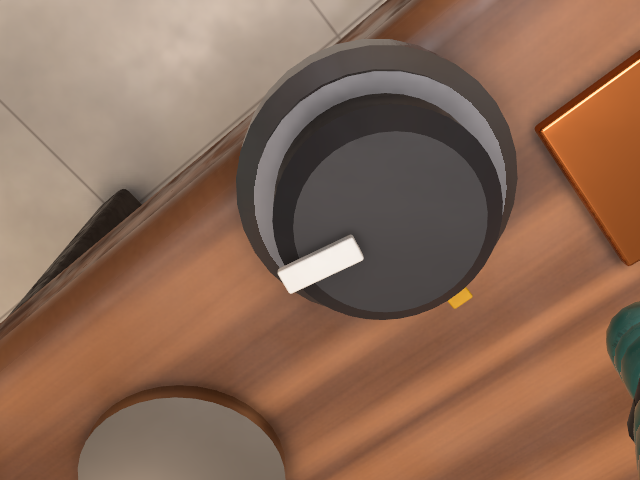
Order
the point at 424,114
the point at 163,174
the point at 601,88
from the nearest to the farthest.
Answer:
the point at 424,114 < the point at 601,88 < the point at 163,174

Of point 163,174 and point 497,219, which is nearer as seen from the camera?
point 497,219

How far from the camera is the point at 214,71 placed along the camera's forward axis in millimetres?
1011

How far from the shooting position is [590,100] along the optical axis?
0.844ft

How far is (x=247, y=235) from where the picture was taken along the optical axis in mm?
258

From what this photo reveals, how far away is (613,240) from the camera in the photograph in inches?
11.17

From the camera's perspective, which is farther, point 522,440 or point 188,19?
point 188,19

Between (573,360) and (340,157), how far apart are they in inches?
7.52

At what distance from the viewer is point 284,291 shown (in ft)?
0.974

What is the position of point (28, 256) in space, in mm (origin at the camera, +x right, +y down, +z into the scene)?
(-536, 30, 1130)

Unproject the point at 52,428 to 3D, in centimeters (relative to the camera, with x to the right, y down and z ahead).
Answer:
(-14.1, 10.0, 32.5)

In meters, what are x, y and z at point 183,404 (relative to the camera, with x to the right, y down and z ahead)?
(-0.069, 0.083, 0.309)

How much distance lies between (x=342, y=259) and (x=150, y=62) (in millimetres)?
886

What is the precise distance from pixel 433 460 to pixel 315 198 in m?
0.200

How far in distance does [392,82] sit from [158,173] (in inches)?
35.74

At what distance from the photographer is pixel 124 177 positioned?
107.7cm

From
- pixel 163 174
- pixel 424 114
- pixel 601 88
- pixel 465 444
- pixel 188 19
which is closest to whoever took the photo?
pixel 424 114

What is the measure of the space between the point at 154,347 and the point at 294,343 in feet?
0.229

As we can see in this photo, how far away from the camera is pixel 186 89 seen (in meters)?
1.021

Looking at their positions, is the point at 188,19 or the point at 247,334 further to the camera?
the point at 188,19

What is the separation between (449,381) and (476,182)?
0.145m

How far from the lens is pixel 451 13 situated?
0.251 m

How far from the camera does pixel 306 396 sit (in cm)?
32.2
